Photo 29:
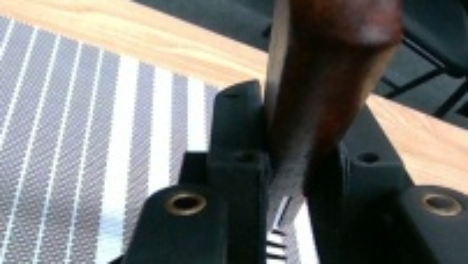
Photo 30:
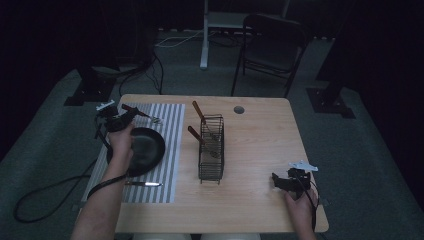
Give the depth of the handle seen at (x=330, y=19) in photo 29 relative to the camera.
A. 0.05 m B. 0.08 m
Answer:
A
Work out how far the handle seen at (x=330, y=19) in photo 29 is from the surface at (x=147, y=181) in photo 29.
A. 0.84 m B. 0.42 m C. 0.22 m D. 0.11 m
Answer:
C
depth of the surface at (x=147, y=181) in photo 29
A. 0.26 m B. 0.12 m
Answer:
A
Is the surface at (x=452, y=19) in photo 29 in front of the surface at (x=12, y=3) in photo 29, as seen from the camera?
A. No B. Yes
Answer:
A
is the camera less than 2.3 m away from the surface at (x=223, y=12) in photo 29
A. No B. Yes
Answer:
B
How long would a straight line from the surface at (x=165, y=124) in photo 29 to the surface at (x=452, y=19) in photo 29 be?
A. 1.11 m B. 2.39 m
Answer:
A
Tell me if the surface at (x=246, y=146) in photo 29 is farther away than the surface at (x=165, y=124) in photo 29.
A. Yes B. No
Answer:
B
